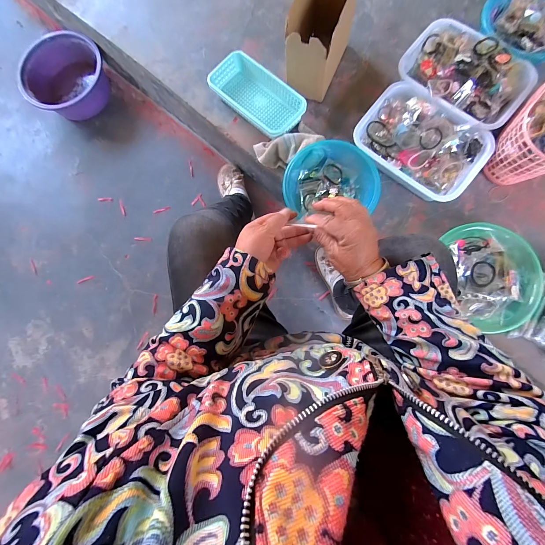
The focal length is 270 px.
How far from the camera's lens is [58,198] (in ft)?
3.118

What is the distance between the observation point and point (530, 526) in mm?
115

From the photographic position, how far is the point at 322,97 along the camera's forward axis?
73.0 cm

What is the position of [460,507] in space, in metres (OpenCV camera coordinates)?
(0.092, 0.115, 0.131)

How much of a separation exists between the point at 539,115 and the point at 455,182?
19.4 cm

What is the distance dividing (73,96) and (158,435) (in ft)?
4.092

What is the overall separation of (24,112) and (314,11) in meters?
1.087

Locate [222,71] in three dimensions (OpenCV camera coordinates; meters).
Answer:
(-0.136, -0.548, 0.729)

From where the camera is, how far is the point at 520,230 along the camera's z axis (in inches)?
26.97

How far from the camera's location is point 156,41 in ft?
2.662

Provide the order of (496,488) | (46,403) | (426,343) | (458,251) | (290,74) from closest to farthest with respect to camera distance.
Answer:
(496,488) → (426,343) → (458,251) → (290,74) → (46,403)

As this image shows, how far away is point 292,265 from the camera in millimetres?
873

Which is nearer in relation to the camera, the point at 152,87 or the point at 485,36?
the point at 485,36

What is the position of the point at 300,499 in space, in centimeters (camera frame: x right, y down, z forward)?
(1.3, 10.7, 12.6)

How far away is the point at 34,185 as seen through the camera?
96.3 centimetres

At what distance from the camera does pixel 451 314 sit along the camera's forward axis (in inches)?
12.92

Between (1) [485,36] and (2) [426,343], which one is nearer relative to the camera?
(2) [426,343]

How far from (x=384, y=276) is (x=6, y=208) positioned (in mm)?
1257

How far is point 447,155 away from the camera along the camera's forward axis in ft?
2.102

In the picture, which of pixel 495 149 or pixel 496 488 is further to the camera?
pixel 495 149

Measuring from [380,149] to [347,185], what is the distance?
11.2 centimetres

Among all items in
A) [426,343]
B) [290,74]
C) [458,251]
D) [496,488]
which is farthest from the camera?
[290,74]

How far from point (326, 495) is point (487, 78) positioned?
891mm
